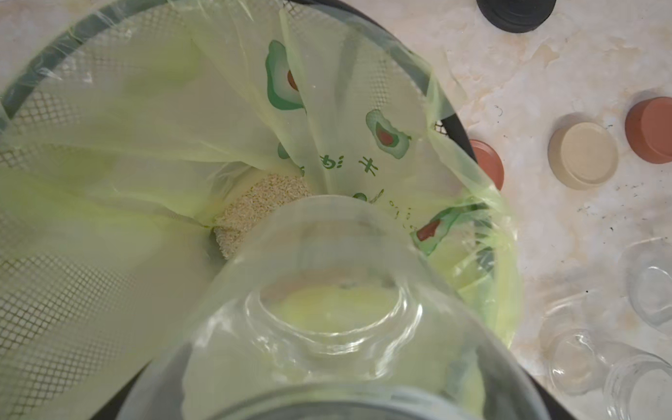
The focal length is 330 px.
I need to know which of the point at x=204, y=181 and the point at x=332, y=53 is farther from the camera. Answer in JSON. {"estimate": "point at x=204, y=181"}
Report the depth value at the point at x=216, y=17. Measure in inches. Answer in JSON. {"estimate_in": 5.9}
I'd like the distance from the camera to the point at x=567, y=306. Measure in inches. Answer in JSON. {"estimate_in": 16.8}
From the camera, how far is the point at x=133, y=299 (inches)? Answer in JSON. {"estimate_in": 8.3}
